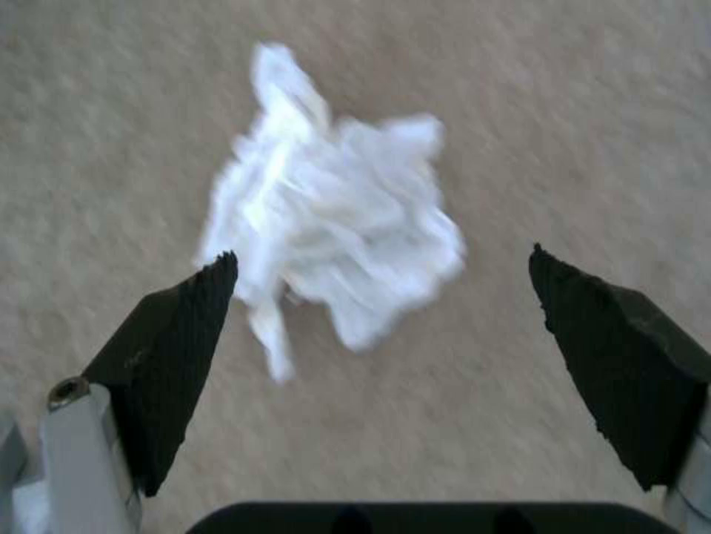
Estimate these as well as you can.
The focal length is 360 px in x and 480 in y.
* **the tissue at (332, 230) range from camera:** 6.1 inches.
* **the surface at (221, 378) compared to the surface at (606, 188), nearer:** The surface at (606, 188).
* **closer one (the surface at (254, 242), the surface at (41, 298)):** The surface at (254, 242).
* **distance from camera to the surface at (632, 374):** 3.2 inches.
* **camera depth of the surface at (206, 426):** 7.4 inches.
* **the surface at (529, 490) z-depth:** 7.0 inches.
